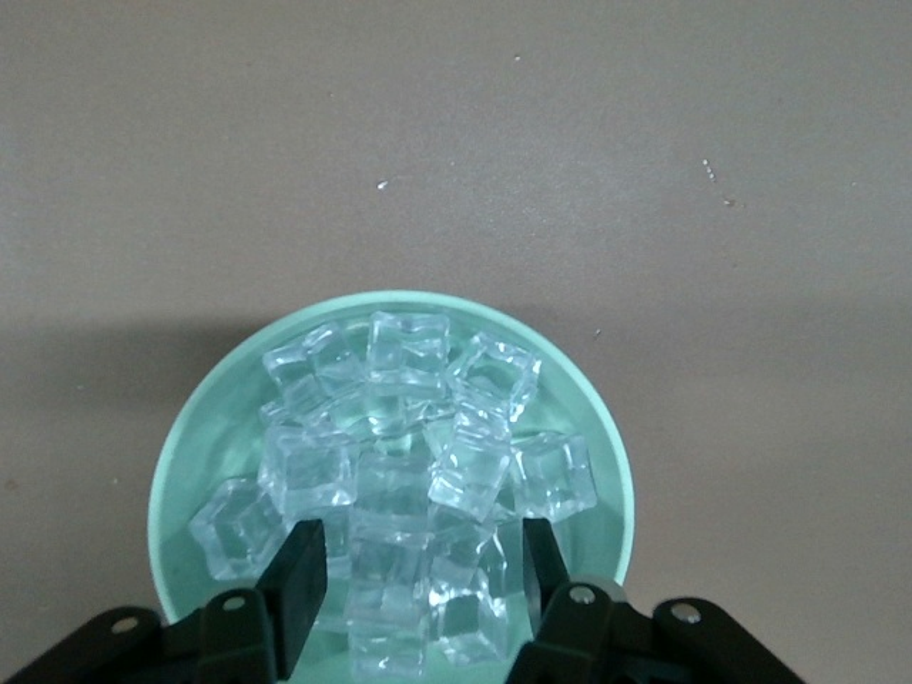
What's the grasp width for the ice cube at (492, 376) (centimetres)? 2.5
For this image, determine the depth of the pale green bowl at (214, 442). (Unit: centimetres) 15.6
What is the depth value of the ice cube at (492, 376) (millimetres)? 167
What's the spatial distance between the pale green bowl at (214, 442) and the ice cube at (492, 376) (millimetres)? 82
